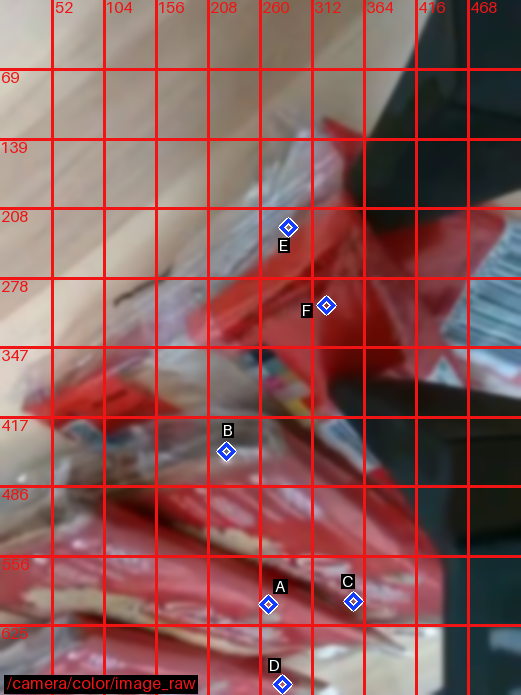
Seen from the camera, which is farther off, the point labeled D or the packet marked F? The point labeled D is the farther one.
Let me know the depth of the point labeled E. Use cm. Depth: 9.5 centimetres.
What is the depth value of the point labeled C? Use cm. The camera is 16.3 centimetres from the point labeled C.
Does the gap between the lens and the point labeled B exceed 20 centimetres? No
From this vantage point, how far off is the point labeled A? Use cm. I'd estimate 14.8 centimetres.
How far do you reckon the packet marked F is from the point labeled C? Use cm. I'd say 12.0 centimetres.
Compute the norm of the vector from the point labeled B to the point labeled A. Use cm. 6.9 centimetres or so.
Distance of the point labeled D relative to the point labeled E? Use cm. Just about 22.6 centimetres.
